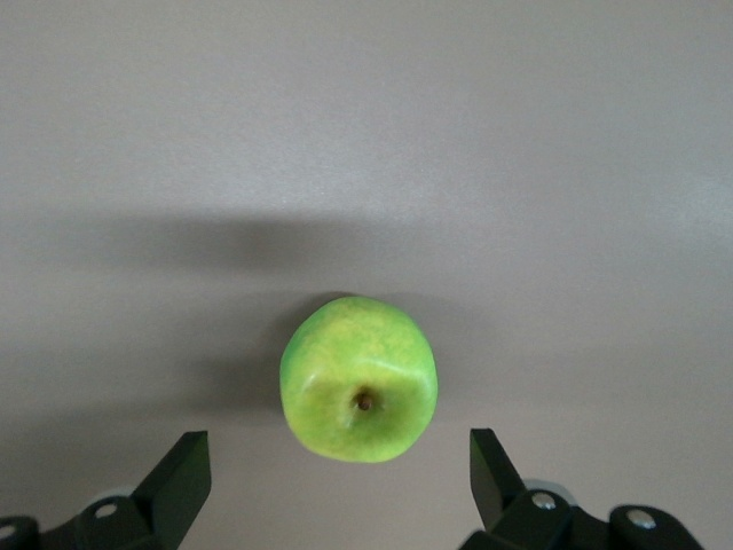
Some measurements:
Question: How far forward is the apple near <357, 366>, measured from the fingertips along where the gripper points?
Answer: 3.9 cm

Question: Which horizontal and vertical shift centers the end effector on the apple near <357, 366>?
Answer: right by 0.6 cm; up by 1.5 cm

